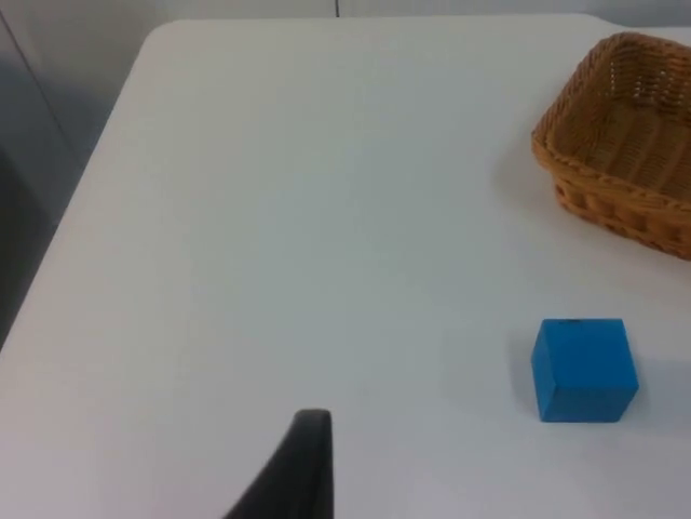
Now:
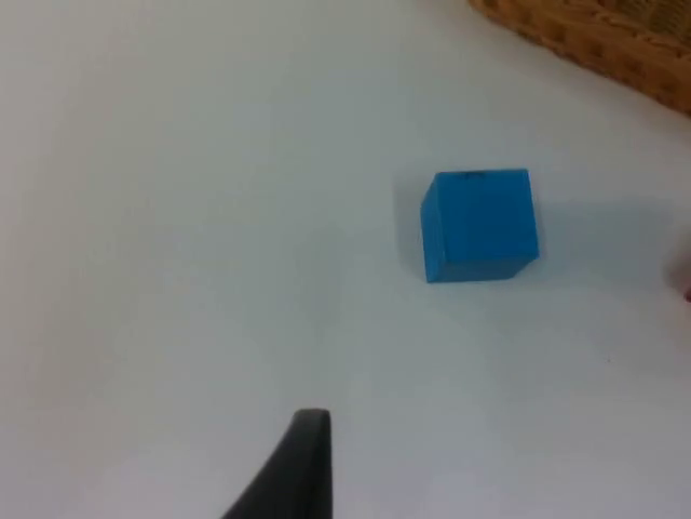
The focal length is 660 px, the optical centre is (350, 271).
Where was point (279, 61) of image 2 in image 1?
[409, 248]
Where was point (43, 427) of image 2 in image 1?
out of view
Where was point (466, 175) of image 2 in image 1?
[568, 322]
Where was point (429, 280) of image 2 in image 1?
[542, 418]
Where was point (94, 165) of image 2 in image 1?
[265, 320]
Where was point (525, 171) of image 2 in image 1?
[620, 320]
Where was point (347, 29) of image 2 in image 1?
[463, 226]
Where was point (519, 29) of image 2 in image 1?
[607, 224]
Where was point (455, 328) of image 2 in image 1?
[568, 462]
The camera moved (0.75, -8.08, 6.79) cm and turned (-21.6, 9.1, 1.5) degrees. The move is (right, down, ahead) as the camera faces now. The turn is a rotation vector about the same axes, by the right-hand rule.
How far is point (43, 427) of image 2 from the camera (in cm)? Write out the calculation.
In image 1: out of view, so can't triangulate
Estimated depth: about 34.3 cm
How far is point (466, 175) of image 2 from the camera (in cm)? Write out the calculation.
In image 1: (568, 322)
Lens distortion: small
Without the rotation = (568, 322) rotated by (21.6, -9.1, -1.5) degrees = (460, 65)
Disparity in y = 65 - 175 = -110 px
Pixels from centre = 65 - 271 = -206 px
Depth = (focal length * move down - pixels from centre * move ahead) / disparity = (660 * (-8.08) - (-206) * 6.79) / (-110) = (-5332.8 - (-1398.74)) / (-110) = -3934.06 / (-110) = 35.8 cm
